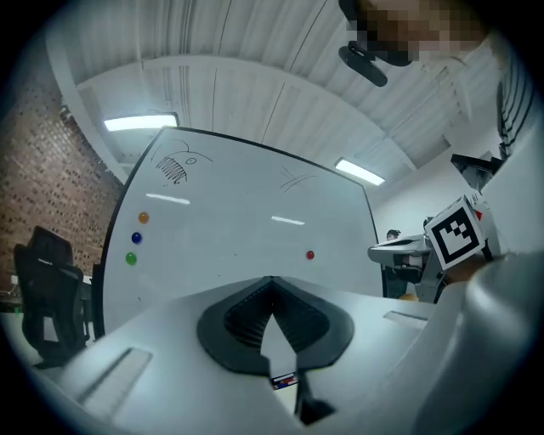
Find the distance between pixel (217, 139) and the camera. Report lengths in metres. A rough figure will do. 0.47 metres
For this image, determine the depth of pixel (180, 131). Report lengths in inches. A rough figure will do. 16 inches
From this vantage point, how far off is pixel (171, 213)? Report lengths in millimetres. 313 millimetres
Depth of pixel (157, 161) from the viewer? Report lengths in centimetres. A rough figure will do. 34 centimetres
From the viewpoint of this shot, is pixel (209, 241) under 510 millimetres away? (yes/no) yes
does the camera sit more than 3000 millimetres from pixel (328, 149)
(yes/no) no
